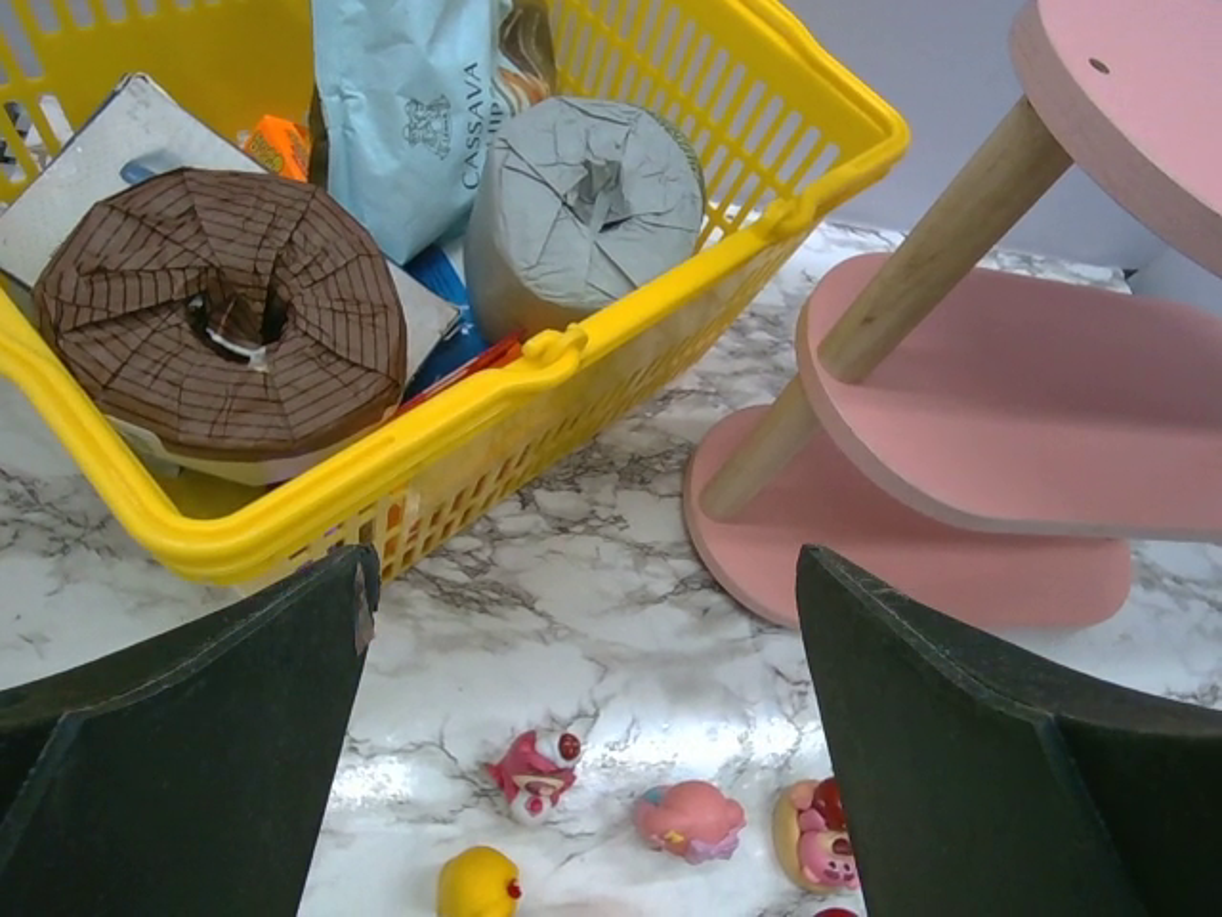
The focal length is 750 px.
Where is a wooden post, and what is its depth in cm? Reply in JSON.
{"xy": [1020, 161], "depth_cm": 27.0}
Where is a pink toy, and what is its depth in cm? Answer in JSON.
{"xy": [684, 820], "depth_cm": 39.2}
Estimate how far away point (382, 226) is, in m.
0.403
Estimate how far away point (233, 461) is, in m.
0.278
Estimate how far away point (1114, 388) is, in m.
0.448
